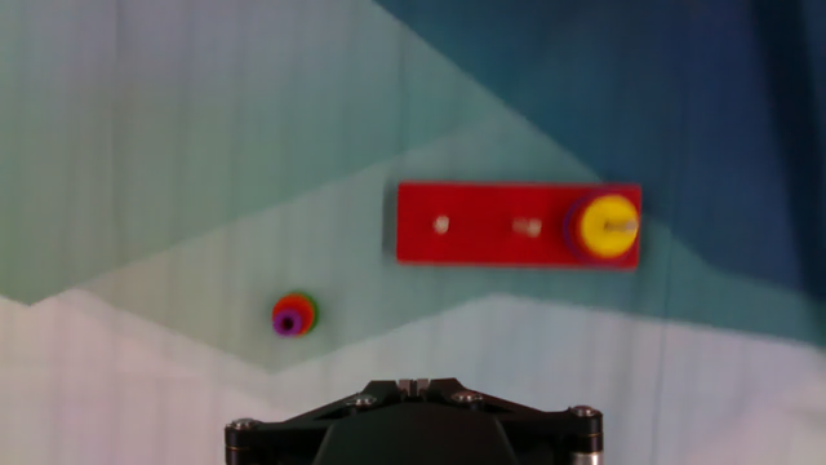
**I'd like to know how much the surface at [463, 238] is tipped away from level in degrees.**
2°

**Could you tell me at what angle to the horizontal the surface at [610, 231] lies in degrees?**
2°

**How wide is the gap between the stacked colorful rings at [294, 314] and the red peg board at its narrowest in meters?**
0.070 m

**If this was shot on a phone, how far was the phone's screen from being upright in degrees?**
89°

